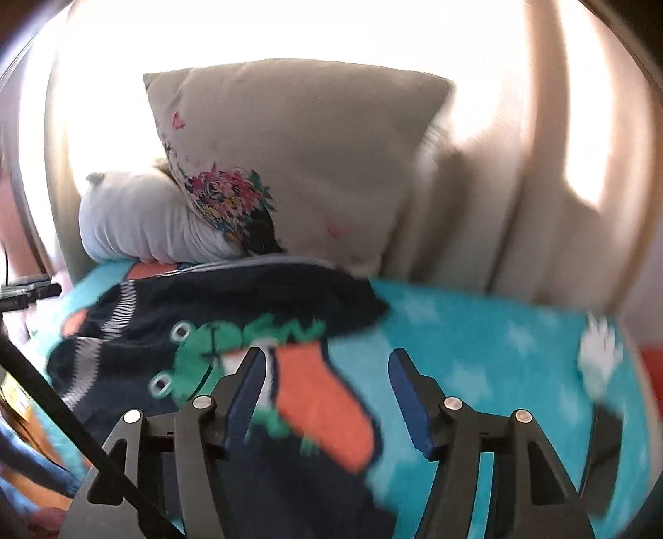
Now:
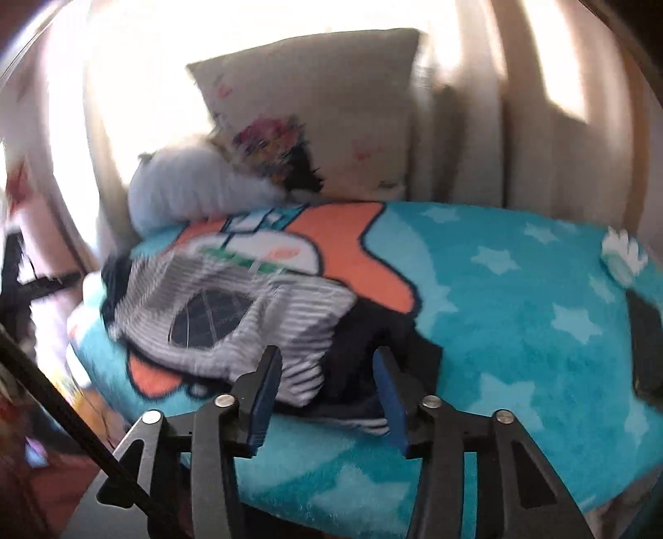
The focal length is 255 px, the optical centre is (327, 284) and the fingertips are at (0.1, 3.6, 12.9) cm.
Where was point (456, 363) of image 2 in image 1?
[406, 519]
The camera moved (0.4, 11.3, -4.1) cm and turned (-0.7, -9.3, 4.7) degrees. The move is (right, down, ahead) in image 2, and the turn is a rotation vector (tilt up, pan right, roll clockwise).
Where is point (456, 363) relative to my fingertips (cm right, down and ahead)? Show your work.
Match in image 1: (406, 519)
Lens distortion: too large to triangulate
Depth by eye ≈ 15.4 cm
Right of the camera ≈ 8.9 cm
Down from the camera ≈ 5.5 cm
From the fingertips = (right, down, depth) - fingertips = (8.9, 5.5, 15.4) - (0.1, 3.6, 12.9) = (8.8, 1.9, 2.5) cm
Between the fingers? no
